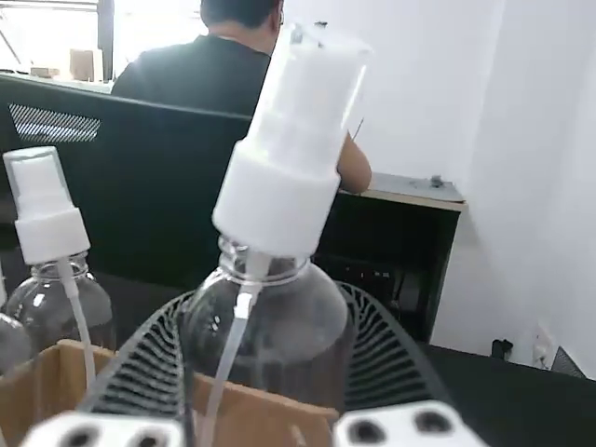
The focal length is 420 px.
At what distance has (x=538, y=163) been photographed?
1.279 metres

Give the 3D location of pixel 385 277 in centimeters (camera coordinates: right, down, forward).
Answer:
(35.1, 22.0, 161.0)

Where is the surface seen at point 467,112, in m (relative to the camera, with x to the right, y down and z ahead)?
(0.719, -0.443, 1.752)

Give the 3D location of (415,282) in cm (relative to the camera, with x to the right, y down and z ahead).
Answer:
(48.3, 24.9, 166.4)

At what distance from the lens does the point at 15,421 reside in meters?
0.135

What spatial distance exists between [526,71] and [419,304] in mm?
915

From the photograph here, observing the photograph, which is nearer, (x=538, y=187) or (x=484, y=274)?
(x=538, y=187)

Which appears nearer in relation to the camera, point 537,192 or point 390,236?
point 537,192

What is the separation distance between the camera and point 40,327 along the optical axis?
15.4cm

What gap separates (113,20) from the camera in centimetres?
209.2

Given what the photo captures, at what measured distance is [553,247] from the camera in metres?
1.150

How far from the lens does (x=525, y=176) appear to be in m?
1.343

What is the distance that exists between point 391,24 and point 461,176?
69.6cm

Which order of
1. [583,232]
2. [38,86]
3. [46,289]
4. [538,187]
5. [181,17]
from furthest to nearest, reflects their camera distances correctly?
[181,17] → [538,187] → [583,232] → [38,86] → [46,289]

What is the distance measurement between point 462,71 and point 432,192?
21.29 inches

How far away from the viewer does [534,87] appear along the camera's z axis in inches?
52.96

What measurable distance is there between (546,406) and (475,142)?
5.234ft

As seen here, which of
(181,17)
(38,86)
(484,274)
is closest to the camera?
(38,86)

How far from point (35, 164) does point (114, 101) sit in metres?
0.560

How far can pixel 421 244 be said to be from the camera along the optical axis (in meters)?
1.623

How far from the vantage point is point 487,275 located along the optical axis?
4.900 ft

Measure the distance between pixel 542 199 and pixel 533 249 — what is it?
0.488ft

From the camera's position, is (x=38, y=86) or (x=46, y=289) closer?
(x=46, y=289)
